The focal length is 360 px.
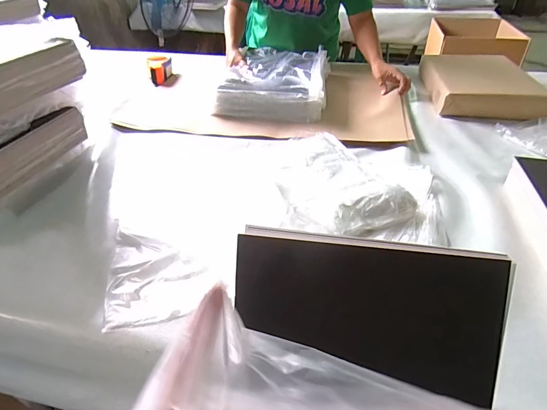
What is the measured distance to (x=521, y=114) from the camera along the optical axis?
0.848 meters

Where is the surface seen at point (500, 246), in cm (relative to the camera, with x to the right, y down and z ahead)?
(34.6, 6.4, 54.9)

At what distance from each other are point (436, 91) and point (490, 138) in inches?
8.69

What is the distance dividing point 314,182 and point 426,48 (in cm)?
184.6

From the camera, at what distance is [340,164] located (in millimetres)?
728

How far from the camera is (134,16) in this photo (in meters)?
2.469

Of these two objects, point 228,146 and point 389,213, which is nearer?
point 389,213

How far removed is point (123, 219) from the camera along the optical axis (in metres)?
0.592

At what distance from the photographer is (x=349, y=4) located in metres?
1.148

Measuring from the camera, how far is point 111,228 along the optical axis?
1.912 feet

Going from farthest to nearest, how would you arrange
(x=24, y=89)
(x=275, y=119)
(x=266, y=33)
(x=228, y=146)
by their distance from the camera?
1. (x=266, y=33)
2. (x=275, y=119)
3. (x=228, y=146)
4. (x=24, y=89)

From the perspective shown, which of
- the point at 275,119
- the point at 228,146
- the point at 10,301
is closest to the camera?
the point at 10,301

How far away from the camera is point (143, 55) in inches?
46.48

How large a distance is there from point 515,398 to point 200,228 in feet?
1.465

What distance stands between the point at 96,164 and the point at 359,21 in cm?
90.5

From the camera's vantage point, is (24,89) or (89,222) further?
(89,222)

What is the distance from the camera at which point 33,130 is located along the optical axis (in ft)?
2.088

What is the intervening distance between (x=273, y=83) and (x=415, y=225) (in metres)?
0.508

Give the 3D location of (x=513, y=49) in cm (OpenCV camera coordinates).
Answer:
(111.6, -72.5, 167.2)

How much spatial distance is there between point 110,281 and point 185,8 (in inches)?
82.76

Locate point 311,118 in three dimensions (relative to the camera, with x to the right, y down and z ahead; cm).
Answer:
(9.7, -21.9, 91.3)

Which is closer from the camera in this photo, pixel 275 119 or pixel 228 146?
pixel 228 146

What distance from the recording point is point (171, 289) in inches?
19.97
